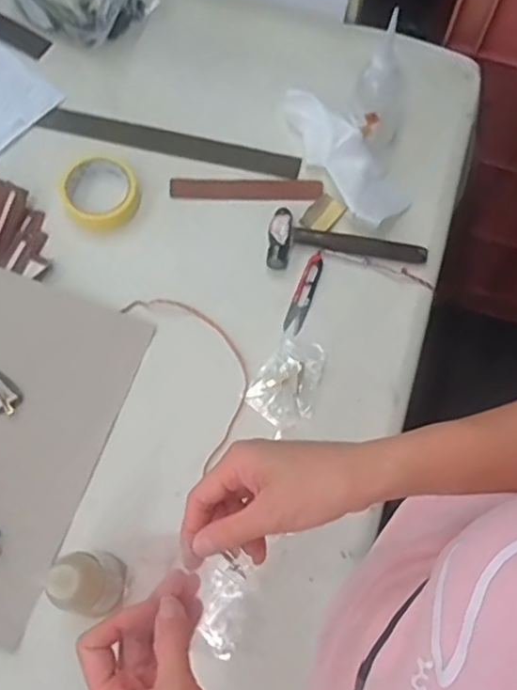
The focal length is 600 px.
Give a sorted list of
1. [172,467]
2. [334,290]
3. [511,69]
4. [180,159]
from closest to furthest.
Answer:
[172,467] → [334,290] → [180,159] → [511,69]

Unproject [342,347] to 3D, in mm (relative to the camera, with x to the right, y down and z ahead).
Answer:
(102, 9, 722)

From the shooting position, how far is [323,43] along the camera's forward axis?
2.933 feet

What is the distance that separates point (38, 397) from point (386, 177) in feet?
1.70

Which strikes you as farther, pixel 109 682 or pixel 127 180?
pixel 127 180

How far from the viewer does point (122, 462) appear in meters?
0.70

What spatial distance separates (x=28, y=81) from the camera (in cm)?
89.2

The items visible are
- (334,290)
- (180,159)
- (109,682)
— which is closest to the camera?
(109,682)

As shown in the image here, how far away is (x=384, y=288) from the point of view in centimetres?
75.7

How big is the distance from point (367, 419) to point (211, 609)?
10.91 inches

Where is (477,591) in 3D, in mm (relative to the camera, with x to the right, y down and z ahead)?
(94, 106, 238)

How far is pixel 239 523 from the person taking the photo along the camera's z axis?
14.60 inches

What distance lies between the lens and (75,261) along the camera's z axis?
77.1 cm

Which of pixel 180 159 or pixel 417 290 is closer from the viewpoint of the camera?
pixel 417 290

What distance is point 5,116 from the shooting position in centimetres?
86.7

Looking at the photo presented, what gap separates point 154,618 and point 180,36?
813 millimetres

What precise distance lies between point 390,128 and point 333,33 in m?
0.19

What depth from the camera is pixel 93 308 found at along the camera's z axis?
0.75 metres

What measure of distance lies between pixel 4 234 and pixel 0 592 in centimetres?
42.7

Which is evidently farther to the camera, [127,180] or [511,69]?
[511,69]

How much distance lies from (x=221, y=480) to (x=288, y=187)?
529 millimetres

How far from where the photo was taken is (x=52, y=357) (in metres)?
0.73

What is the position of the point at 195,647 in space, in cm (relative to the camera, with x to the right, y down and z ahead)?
(-6.5, 31.4, 58.1)
